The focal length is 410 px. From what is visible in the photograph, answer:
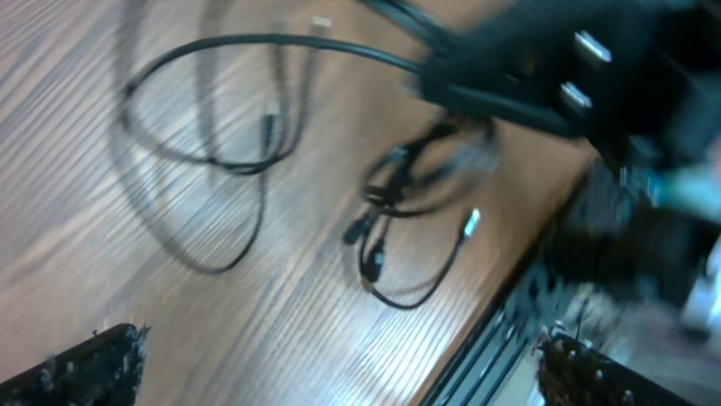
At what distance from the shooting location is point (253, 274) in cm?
37.7

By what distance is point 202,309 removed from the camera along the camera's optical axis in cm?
36.0

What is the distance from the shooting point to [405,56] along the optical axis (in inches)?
17.43

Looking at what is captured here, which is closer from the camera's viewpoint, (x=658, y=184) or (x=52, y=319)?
(x=658, y=184)

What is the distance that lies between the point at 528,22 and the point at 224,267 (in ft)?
1.024

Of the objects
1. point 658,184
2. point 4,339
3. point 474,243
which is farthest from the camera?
point 474,243

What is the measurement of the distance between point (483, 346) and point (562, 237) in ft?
0.486

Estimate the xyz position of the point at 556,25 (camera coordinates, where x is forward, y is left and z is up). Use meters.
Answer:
(0.145, -0.068, 0.062)

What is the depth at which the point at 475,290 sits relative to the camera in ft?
1.497

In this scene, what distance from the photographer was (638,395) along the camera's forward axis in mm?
67

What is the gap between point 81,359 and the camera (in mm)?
72

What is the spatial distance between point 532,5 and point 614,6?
2.6 cm

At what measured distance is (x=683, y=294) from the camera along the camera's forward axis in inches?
12.55

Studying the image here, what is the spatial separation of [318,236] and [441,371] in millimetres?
198

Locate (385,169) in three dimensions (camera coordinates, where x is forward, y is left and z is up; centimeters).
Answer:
(42.8, -2.5, 3.5)

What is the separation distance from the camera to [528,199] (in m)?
0.487

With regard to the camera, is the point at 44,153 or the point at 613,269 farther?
the point at 613,269

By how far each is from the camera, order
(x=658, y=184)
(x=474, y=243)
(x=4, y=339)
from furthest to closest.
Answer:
(x=474, y=243) > (x=4, y=339) > (x=658, y=184)

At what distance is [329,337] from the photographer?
398 mm

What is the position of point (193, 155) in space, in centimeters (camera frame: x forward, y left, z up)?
(36.4, 15.1, 4.3)

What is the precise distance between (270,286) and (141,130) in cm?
18.0

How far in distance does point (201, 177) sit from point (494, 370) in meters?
0.356

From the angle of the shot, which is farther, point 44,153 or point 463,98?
point 44,153
